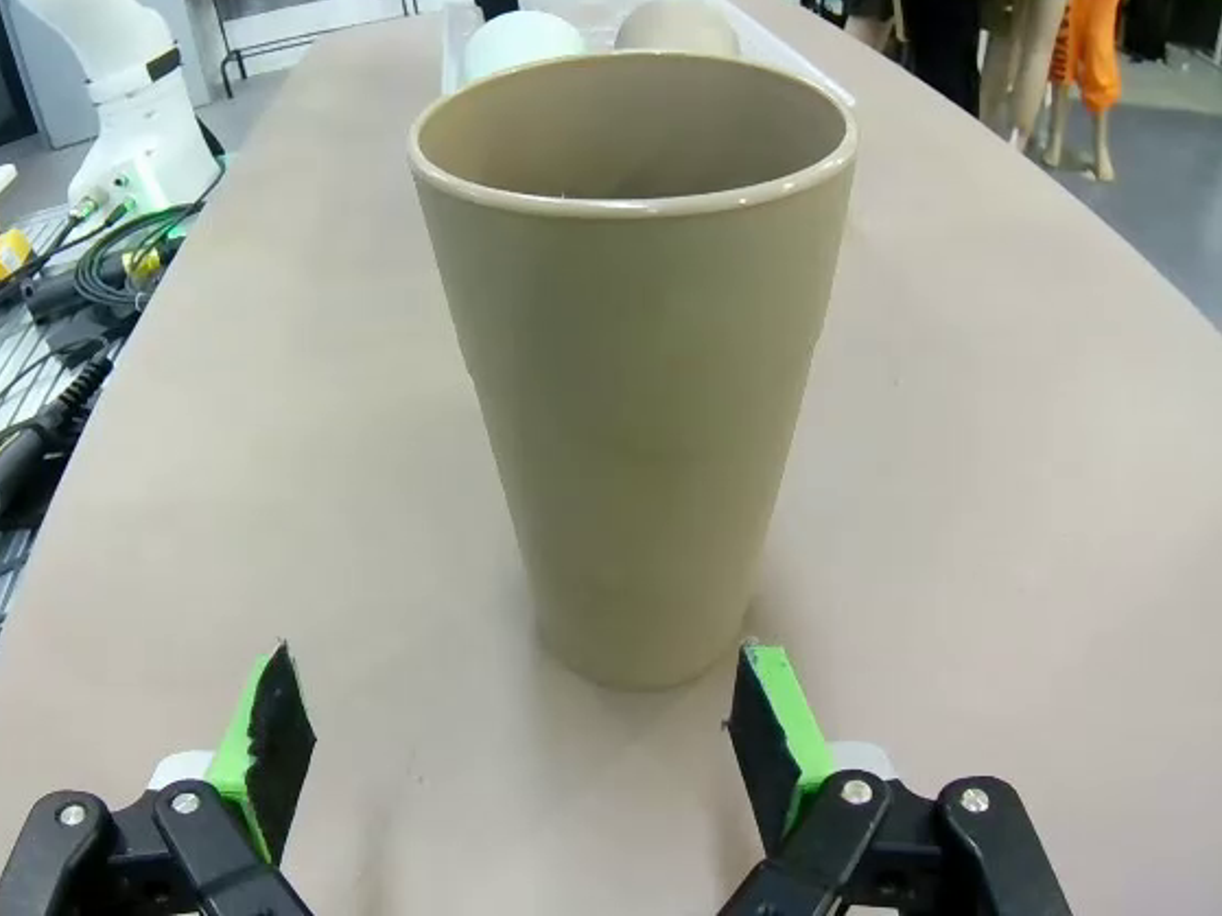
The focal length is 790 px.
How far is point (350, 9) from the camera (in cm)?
362.4
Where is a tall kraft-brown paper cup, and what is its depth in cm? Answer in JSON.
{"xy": [637, 210], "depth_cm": 11.4}
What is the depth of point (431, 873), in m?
0.19
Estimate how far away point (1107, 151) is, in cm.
243.9
